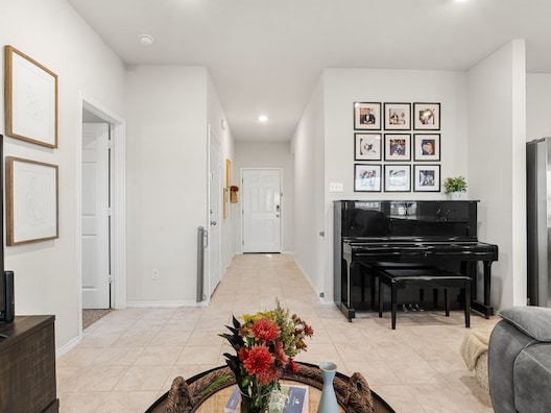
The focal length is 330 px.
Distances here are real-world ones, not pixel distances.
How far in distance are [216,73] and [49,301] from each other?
2886 mm

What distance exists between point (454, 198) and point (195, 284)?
3.00m

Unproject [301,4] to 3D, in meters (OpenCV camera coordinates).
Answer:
(0.20, -1.56, 2.58)

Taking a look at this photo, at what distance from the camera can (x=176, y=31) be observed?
9.64 feet

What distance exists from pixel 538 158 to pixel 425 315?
178 cm

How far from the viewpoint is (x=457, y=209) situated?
3.45m

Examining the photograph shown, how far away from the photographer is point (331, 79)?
12.2 ft

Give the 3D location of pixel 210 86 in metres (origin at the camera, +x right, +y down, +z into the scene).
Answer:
(-0.78, -1.44, 3.96)

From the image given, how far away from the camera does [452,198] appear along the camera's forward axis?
3.71 m

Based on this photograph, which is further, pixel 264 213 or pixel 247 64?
pixel 264 213

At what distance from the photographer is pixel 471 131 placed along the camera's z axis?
146 inches

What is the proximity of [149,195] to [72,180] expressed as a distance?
103 centimetres

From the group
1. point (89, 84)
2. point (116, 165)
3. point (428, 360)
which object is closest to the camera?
point (428, 360)

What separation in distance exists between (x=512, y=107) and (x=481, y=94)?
0.51m

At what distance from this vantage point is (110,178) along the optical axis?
349 centimetres

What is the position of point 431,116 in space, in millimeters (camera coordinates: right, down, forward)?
(1752, -1015, 3770)

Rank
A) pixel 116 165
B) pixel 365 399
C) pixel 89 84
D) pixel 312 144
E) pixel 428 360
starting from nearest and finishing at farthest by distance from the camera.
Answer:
pixel 365 399 → pixel 428 360 → pixel 89 84 → pixel 116 165 → pixel 312 144

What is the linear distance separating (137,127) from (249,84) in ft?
5.08

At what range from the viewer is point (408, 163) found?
3.73 m

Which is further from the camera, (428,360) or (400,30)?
(400,30)

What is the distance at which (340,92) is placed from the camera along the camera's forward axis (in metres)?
3.71

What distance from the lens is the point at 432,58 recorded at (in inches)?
139
